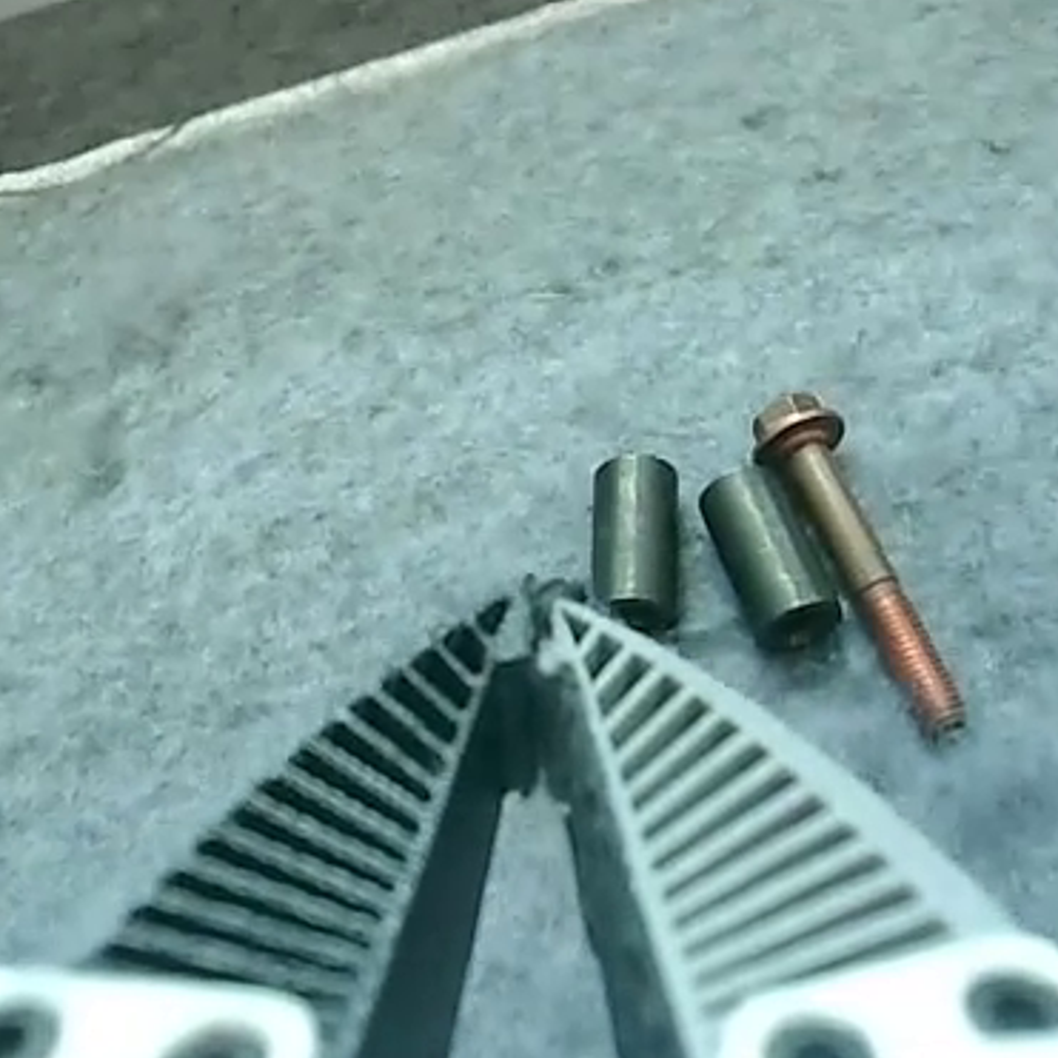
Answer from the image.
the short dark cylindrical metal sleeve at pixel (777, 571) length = 3.7 cm
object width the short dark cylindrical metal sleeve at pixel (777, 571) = 1.7 cm
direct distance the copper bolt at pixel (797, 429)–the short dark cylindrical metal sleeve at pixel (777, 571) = 3.4 cm
